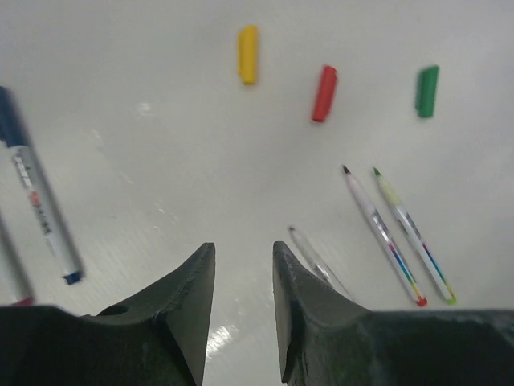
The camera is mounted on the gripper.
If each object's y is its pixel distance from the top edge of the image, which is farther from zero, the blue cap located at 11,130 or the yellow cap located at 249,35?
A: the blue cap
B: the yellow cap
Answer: A
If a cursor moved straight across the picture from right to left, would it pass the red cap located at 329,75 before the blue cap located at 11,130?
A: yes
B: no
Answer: A
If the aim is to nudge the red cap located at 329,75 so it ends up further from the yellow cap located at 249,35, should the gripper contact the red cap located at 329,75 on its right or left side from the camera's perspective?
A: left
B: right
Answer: A
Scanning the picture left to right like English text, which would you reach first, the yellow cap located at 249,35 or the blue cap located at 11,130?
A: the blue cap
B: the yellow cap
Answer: A
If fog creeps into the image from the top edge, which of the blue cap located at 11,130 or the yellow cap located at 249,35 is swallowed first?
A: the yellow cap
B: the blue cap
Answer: A
